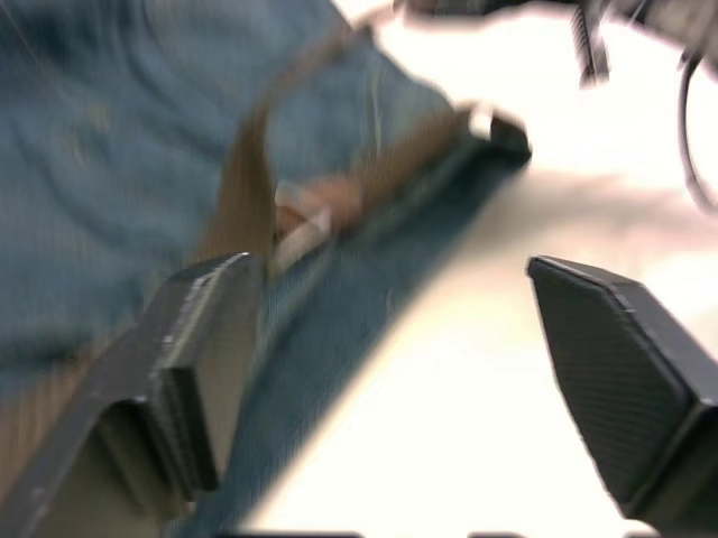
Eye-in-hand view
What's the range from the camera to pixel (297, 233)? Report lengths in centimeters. About 22.4 centimeters.
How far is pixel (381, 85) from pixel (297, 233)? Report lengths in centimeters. Roughly 19.9 centimeters in a straight line.
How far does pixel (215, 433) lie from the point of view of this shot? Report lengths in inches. Roughly 2.7 inches.
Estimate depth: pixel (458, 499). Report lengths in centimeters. Approximately 17.6 centimeters.
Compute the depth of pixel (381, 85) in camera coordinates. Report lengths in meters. About 0.363 meters.
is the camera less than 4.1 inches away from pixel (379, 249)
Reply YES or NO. NO
